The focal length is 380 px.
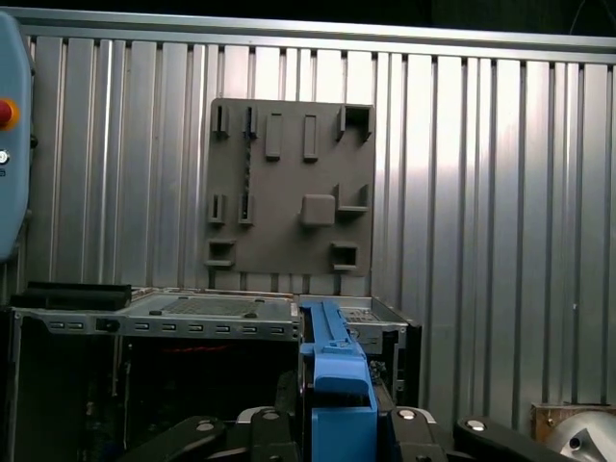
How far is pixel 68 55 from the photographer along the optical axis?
478mm

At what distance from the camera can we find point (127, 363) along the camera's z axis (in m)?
0.399

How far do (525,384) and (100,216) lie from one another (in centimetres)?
58.8

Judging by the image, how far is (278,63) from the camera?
19.24 inches

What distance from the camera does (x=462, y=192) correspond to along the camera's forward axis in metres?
0.494

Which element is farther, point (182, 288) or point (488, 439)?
point (182, 288)

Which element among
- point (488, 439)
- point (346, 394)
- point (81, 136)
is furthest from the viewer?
point (81, 136)

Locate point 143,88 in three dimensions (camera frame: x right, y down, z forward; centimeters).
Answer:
(-20.9, -18.8, 48.2)

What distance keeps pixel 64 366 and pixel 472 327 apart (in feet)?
1.579

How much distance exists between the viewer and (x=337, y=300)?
467 millimetres

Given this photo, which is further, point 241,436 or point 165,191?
point 165,191

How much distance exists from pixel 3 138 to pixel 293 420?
1.628 feet

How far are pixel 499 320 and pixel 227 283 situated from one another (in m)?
0.354

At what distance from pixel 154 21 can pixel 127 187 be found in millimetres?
214

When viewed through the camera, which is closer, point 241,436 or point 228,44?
point 241,436

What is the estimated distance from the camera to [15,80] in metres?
0.435

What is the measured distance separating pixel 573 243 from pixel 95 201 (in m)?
0.621

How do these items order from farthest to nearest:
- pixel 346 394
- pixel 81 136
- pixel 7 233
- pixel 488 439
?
1. pixel 81 136
2. pixel 7 233
3. pixel 346 394
4. pixel 488 439

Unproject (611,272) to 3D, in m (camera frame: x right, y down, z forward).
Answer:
(0.403, 0.050, 0.500)

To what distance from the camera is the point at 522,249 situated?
49.5 centimetres

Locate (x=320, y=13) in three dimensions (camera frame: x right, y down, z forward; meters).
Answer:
(0.041, -0.770, 1.313)

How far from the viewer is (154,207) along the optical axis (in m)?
0.479

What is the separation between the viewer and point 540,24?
1.328 metres
